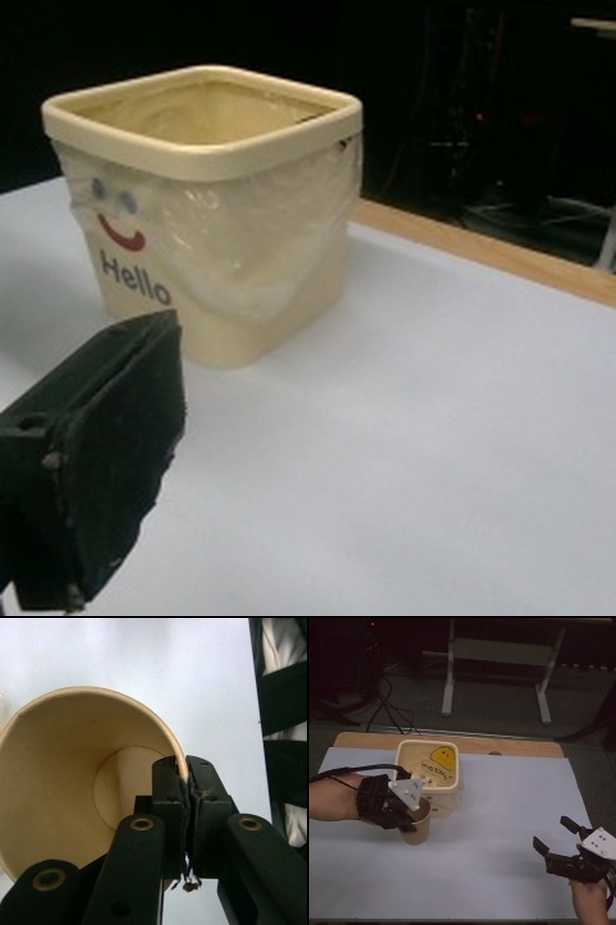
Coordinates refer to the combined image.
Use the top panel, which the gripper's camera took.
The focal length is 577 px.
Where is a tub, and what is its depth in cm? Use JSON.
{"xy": [207, 215], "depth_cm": 30.9}
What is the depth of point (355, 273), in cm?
49.0
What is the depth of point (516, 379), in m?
0.378
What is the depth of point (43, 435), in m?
0.060
